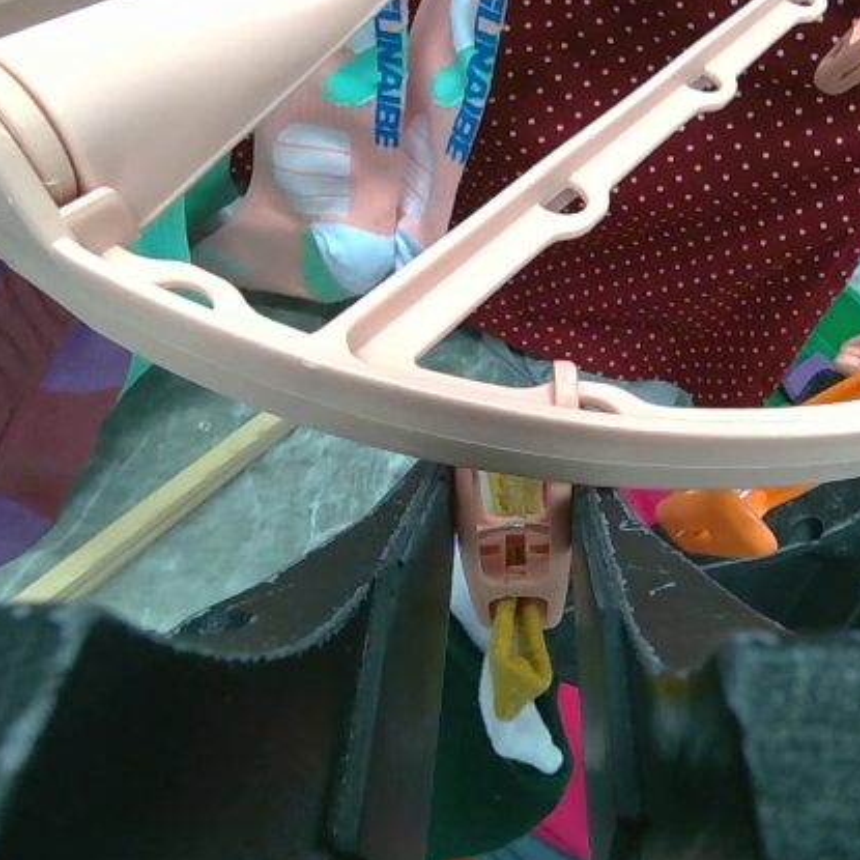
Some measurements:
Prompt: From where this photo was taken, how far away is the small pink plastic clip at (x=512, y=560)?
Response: roughly 13.2 cm

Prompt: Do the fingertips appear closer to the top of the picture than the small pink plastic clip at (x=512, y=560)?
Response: yes

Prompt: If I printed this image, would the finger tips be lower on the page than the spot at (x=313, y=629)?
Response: no

